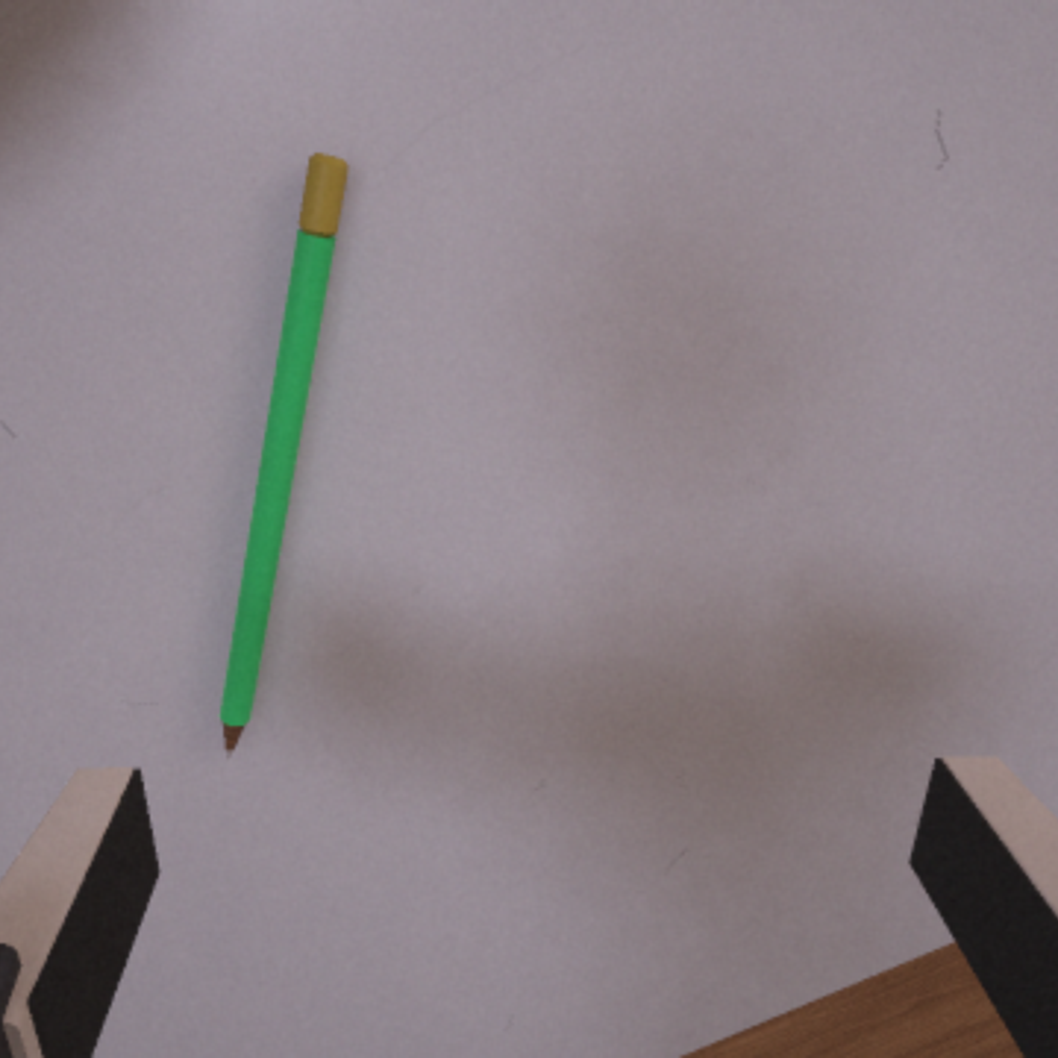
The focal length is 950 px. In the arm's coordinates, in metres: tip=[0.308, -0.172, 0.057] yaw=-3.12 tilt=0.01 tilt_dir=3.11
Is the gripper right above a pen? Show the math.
Pen: at (283, 433)
Going straight down, the gripper lands at: (494, 512)
Gap right in the picture ≈ -0.043 m
Gap up in the picture ≈ 0.021 m
Picture right, in the arm's axes = (cos(yaw), sin(yaw)) = (cos(-3.12), sin(-3.12)) = (-1.000, -0.022)
Picture up, in the arm's axes = (-sin(yaw), cos(yaw)) = (0.022, -1.000)
Move = gap right × picture right + gap up × picture up = -0.043 × (-1.000, -0.022) + 0.021 × (0.022, -1.000) = (0.043, -0.020) m
Target = tip + move = (0.308, -0.172) + (0.043, -0.020) = (0.351, -0.192) m
Distance to move = √(0.043² + (-0.020)²) = 0.047 m
Lined up (within 0.02 m)? 0.047 ≥ 0.02, so no
